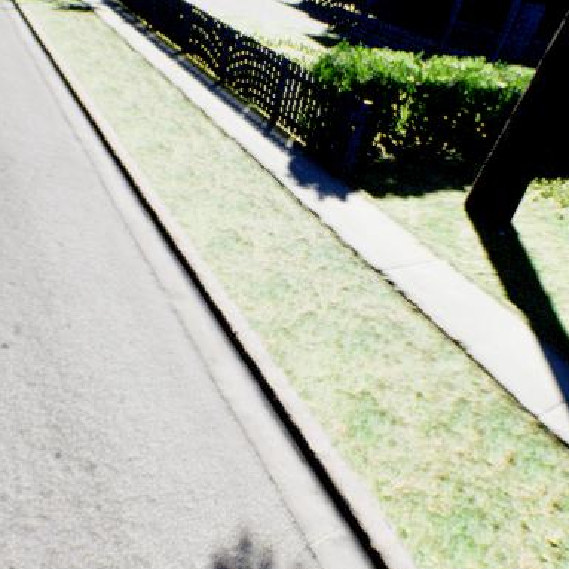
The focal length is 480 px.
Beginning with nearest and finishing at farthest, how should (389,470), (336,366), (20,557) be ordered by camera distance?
(20,557) < (389,470) < (336,366)

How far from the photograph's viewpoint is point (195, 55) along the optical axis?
12.2m

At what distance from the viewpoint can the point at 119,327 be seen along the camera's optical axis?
168 inches

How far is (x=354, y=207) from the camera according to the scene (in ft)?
23.1

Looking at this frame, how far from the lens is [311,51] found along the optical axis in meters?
17.1

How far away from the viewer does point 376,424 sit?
3.89 m

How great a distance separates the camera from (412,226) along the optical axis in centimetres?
717

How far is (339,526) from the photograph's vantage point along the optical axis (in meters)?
3.29

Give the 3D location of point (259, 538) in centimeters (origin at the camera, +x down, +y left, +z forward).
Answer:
(160, 16, 311)

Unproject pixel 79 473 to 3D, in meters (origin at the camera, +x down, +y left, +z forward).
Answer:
(1.23, 1.34, 3.18)

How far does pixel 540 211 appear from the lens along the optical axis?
29.0 feet

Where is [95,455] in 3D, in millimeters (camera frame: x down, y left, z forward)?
(1153, 1283, 3301)

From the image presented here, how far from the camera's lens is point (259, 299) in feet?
15.9

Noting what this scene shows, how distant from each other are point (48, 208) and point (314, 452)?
4.13 meters

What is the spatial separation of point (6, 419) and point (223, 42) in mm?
9972

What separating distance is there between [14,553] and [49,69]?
9548 millimetres

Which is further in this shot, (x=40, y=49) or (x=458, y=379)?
(x=40, y=49)

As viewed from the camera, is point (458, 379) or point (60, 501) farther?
point (458, 379)

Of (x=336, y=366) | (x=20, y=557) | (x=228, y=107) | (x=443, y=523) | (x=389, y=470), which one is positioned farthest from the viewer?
(x=228, y=107)

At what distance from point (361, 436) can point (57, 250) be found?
11.6 ft

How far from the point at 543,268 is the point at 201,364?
5.42 meters

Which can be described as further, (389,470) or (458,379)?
(458,379)

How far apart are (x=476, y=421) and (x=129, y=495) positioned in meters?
2.83
